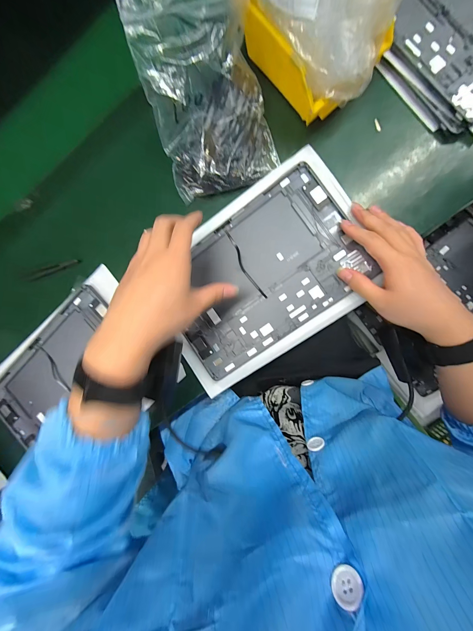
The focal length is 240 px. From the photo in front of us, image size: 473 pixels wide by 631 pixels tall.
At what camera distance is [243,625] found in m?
0.14

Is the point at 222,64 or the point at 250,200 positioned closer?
the point at 222,64

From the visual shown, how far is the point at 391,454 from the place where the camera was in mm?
224

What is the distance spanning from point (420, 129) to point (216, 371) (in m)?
0.39

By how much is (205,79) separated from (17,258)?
1.157 feet

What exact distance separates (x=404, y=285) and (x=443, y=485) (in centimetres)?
17.7

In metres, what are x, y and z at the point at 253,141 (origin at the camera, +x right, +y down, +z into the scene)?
(0.021, -0.218, 0.307)

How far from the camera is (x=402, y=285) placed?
0.26 meters

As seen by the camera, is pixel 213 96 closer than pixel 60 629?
No

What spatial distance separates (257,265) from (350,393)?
0.827ft

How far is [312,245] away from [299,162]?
0.337 ft

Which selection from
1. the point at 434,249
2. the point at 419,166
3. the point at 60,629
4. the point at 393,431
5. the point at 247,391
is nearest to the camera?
the point at 60,629

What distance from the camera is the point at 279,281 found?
31.6 cm

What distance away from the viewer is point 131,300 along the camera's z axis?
0.20m

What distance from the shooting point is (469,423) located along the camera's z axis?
270mm

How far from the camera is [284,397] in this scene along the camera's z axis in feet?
1.30

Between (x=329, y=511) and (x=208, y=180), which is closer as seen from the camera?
(x=329, y=511)

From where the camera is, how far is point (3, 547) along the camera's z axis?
0.614 ft

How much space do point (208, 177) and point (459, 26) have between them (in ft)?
1.05

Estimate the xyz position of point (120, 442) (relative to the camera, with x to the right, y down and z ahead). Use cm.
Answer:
(-9.9, 10.8, 20.9)

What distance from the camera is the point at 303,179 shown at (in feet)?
1.00

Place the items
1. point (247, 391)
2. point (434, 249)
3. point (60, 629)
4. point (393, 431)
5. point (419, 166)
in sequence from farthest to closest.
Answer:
point (434, 249) → point (247, 391) → point (419, 166) → point (393, 431) → point (60, 629)

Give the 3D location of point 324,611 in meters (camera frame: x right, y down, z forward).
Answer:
(0.054, 0.181, 0.149)
